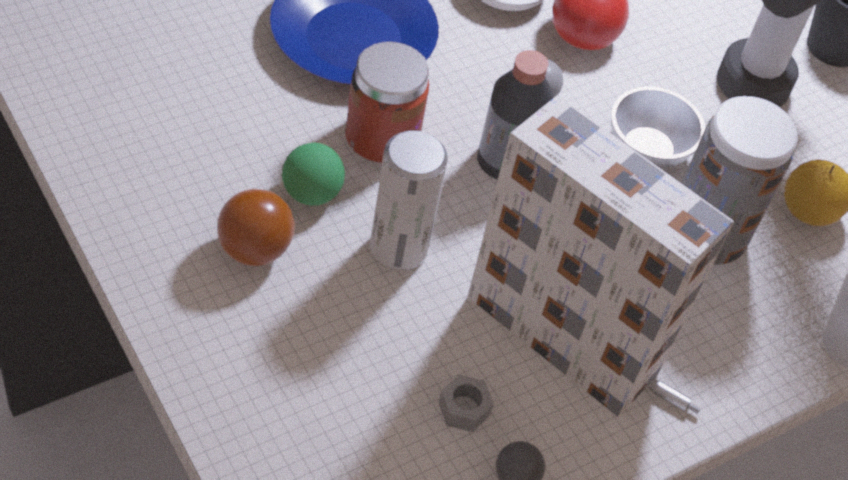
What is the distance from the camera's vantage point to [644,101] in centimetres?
136.5

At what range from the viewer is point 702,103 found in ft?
4.62

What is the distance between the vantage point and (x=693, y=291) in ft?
3.54

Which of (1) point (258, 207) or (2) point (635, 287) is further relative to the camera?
(1) point (258, 207)

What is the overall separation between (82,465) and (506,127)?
3.729 ft

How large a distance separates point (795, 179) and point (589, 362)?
0.989 ft

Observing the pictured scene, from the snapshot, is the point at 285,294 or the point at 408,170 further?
the point at 285,294

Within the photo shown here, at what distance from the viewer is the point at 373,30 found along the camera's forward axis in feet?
4.62

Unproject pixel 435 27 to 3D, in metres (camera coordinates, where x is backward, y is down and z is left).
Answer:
(-1.396, -0.213, -0.012)

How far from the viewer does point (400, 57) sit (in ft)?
4.13

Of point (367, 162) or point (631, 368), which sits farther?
point (367, 162)

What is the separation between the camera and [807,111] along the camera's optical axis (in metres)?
1.42

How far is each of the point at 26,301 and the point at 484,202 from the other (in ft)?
2.95

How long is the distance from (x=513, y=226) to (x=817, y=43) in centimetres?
51.7

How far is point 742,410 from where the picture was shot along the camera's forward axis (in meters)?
1.19

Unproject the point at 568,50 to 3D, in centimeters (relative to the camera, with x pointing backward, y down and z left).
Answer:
(-143.2, -19.5, -14.8)

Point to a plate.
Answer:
(349,30)

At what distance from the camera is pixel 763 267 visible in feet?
4.24

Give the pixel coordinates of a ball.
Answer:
(520, 462)
